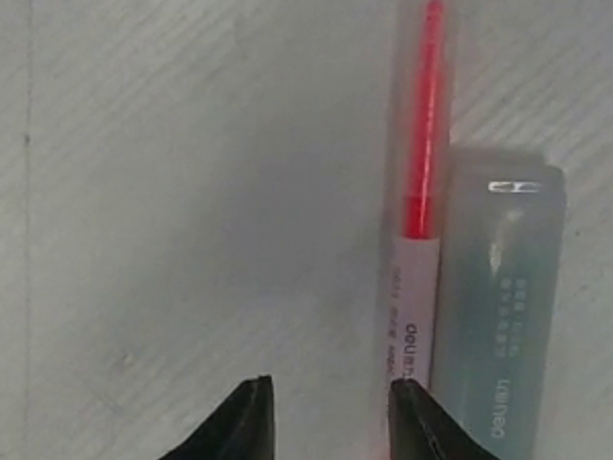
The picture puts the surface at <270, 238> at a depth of 169 millimeters.
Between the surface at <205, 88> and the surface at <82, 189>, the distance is 33 millimeters.
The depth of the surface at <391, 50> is 158 millimeters.
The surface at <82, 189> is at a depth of 167 millimeters.
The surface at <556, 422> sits 179 millimeters from the camera.
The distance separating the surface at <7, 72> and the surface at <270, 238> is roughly 61 millimeters.
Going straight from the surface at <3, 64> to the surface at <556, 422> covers 140 millimeters.
